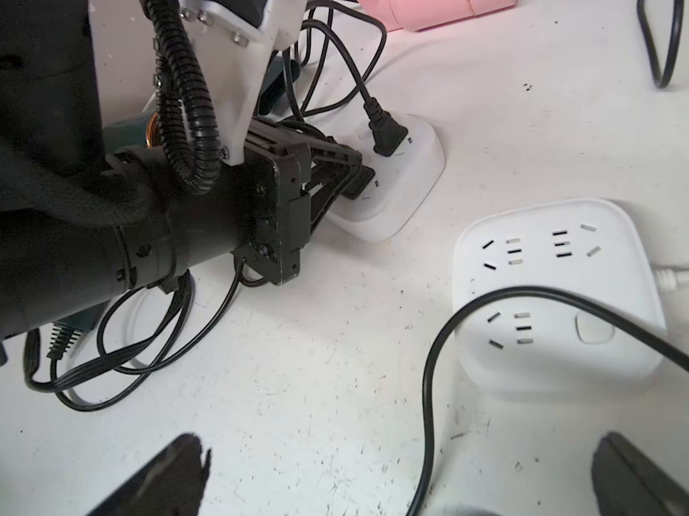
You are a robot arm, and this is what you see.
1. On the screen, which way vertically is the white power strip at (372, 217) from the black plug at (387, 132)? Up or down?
down
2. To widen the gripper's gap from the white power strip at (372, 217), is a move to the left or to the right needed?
right
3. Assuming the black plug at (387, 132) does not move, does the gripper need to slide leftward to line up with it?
Yes
